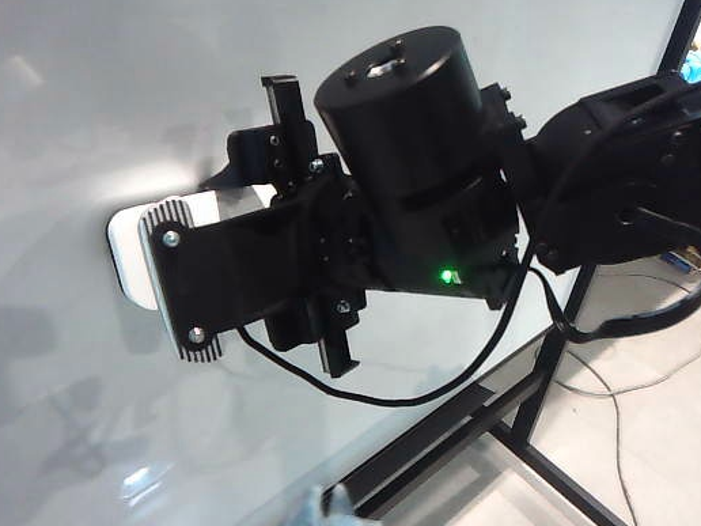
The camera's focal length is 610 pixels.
In camera coordinates, the eraser located at 128,250 has a depth of 38.3 cm.
The camera's distance to point 419,507 comes out to 128.4 cm.
Of the board located at 75,74 and point 135,185, the camera is farther from point 135,185.
